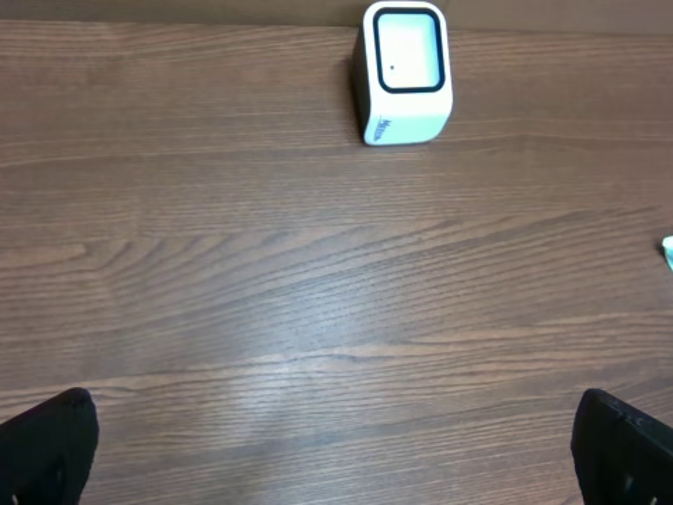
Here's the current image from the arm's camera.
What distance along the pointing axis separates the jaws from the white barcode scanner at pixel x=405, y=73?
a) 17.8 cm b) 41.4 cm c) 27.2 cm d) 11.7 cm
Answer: b) 41.4 cm
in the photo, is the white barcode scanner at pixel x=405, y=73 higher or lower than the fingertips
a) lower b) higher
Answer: b) higher
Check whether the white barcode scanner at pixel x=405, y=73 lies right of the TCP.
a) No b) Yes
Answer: b) Yes
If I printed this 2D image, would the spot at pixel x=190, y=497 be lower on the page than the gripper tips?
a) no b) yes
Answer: b) yes
